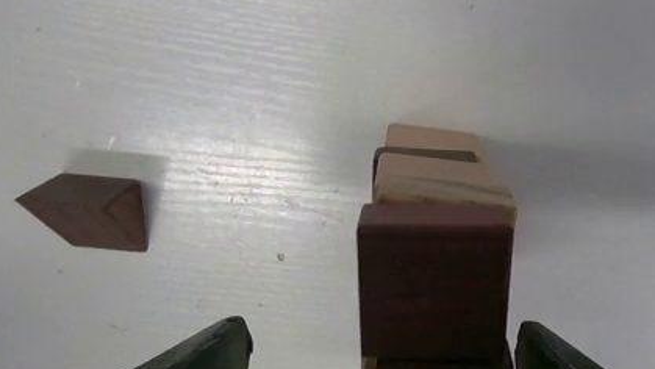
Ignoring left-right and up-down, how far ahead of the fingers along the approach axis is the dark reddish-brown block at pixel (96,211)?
approximately 0.06 m
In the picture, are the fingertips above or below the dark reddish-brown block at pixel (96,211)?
below
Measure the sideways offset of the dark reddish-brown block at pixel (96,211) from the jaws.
left by 0.09 m
